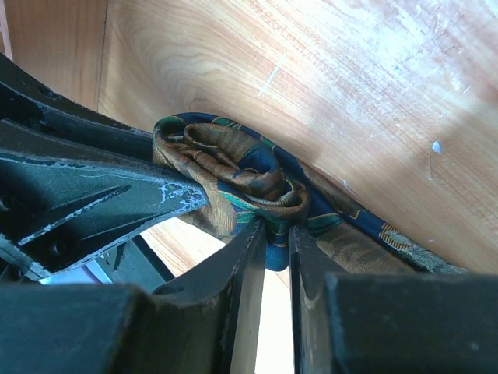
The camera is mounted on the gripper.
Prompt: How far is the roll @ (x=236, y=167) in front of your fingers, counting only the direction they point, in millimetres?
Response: Estimated 20 mm.

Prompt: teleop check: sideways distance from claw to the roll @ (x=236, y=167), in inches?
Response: Maybe 0.7 in left.

